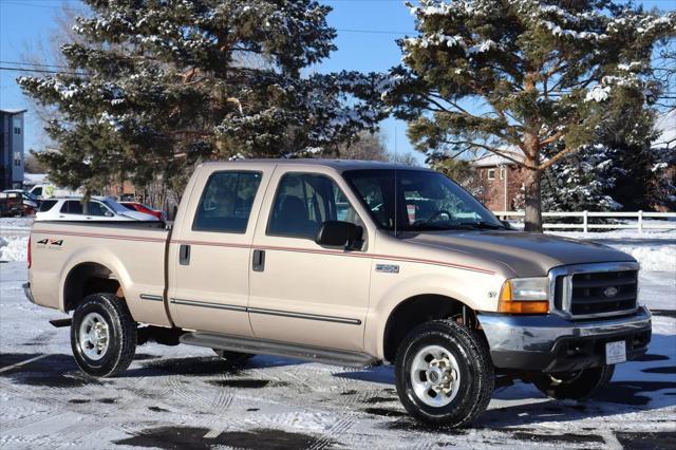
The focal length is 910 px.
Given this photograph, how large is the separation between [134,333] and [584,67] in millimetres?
22167

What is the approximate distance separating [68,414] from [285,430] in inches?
67.9

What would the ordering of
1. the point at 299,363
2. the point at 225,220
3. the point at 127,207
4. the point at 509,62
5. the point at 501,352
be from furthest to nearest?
1. the point at 127,207
2. the point at 509,62
3. the point at 299,363
4. the point at 225,220
5. the point at 501,352

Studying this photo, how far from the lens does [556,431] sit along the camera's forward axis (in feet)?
20.9

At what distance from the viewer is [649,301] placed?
574 inches

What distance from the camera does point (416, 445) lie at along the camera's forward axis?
5.94 meters

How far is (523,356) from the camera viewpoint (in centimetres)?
602

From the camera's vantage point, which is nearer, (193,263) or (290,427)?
(290,427)

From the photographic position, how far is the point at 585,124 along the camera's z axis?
2577 cm

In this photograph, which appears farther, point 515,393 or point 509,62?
point 509,62

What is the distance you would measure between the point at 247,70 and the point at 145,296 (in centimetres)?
2428

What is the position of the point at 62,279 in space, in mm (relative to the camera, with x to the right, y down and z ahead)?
(-2604, 515, 8570)

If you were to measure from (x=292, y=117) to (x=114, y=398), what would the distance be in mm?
22660

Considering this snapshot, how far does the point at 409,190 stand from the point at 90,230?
3.11 metres

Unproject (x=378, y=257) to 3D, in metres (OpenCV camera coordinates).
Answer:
(0.30, 0.24, 6.63)

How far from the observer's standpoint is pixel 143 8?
3109 centimetres

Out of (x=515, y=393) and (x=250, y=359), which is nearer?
(x=515, y=393)

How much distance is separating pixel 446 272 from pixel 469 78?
72.4ft

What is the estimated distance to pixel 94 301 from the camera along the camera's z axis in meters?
8.32

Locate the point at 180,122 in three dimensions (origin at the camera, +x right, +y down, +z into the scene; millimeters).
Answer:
(-5501, -3588, 31547)

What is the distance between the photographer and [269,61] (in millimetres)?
32281

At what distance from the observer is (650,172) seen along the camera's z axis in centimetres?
4912

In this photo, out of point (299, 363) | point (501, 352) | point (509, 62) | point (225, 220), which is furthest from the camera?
point (509, 62)
